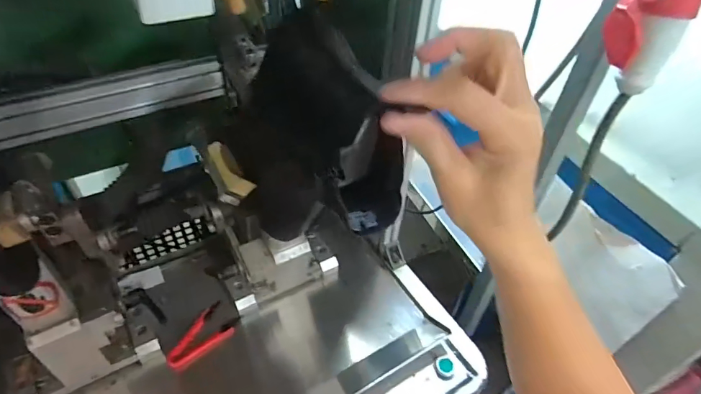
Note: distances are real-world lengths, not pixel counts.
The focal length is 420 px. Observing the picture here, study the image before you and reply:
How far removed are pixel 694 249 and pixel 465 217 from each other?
0.498m

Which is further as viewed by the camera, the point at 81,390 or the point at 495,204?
the point at 81,390

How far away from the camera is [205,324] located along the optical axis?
0.649m

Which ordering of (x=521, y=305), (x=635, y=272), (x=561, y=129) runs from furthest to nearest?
(x=635, y=272), (x=561, y=129), (x=521, y=305)

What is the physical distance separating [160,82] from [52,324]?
1.198 feet

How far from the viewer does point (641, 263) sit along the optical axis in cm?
63.5

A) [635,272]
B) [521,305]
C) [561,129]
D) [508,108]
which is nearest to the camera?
[508,108]

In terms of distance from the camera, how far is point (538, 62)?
612 millimetres

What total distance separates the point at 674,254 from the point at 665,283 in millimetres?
49

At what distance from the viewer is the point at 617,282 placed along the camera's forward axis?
67.4cm

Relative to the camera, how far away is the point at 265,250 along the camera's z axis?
23.72 inches

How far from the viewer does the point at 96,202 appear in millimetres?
812

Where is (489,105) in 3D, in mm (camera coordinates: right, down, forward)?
(73, -48, 222)

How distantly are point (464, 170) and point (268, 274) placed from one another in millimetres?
438

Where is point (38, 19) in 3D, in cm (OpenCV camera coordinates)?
(-51.1, -29.1, 69.3)

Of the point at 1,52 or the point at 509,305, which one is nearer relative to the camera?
the point at 509,305

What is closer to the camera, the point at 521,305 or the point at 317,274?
the point at 521,305

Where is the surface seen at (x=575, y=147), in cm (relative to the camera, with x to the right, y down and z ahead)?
(31.0, -6.9, 58.3)

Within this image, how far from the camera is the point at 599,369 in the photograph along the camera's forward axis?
0.326m

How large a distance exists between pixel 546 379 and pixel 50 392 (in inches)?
23.66

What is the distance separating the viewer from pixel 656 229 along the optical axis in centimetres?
60.7

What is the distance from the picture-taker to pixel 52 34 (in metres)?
0.714

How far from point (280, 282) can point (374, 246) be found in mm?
196
